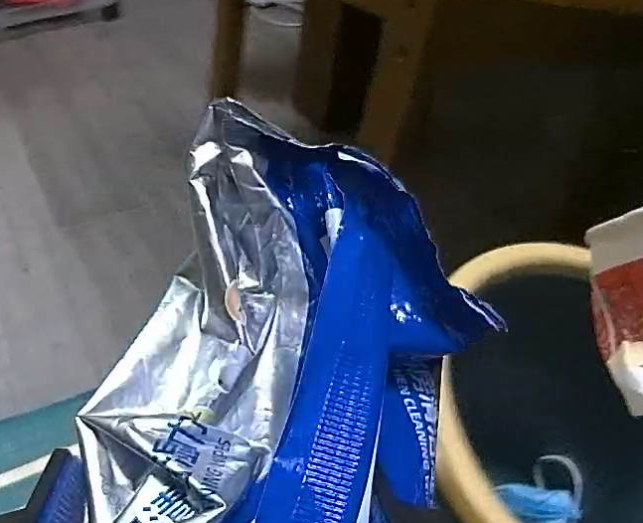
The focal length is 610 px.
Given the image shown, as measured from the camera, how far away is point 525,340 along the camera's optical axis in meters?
0.446

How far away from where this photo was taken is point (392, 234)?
13.7 centimetres

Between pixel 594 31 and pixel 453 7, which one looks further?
pixel 594 31

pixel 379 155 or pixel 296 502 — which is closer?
pixel 296 502

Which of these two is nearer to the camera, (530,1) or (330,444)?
(330,444)

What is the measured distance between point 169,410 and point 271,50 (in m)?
1.218

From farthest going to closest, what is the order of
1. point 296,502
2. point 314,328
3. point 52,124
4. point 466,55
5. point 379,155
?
point 52,124, point 379,155, point 466,55, point 314,328, point 296,502

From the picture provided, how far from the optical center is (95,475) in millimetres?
98

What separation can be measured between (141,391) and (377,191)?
0.221 ft

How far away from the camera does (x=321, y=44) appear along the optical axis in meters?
0.912

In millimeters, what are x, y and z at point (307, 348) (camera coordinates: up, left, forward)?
(-15, 2, 107)

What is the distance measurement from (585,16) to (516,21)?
0.264 ft

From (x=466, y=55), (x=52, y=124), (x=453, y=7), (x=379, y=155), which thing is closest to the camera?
(x=453, y=7)

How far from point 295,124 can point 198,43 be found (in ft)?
1.229

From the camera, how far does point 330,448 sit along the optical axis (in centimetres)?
9.7

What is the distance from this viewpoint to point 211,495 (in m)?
0.092

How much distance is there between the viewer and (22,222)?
741 millimetres

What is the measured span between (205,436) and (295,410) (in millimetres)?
17

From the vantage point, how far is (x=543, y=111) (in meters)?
1.210

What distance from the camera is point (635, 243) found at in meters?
0.217

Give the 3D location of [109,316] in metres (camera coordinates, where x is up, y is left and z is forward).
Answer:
(-0.060, 0.233, 0.646)

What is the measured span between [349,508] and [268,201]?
6.8 centimetres

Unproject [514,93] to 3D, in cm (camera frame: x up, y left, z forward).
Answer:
(36.2, -42.5, 125.0)
